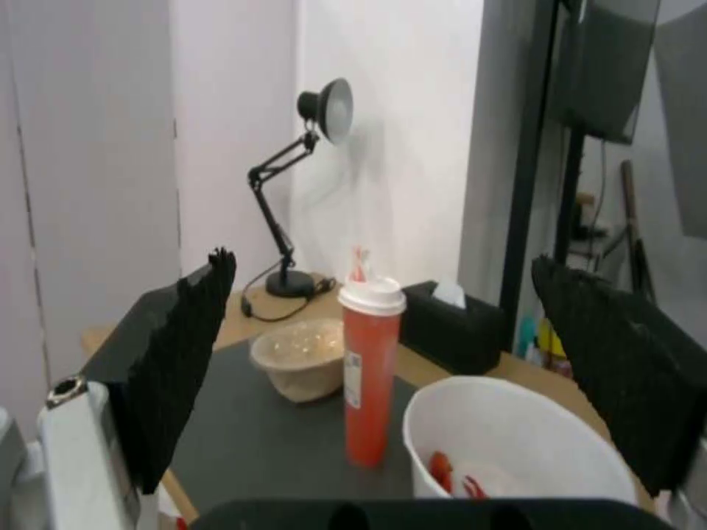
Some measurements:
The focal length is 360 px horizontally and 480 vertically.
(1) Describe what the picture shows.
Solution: A gripper's view of a wooden table with a dark mat, a tall red drink with a white lid, a covered beige bowl, a white bucket with red items inside, a black tissue box and a black desk lamp near a white wall.
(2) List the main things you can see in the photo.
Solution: Desk lamp, lidded red drink cup, beige bowl, white bucket, black tissue box, dark mat, table, gripper jaws
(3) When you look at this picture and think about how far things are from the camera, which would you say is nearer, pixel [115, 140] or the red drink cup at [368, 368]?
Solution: The red drink cup at [368, 368]
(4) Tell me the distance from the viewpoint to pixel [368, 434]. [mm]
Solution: 484 mm
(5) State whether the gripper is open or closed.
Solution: The gripper is open, with its two dark jaws spread wide apart.
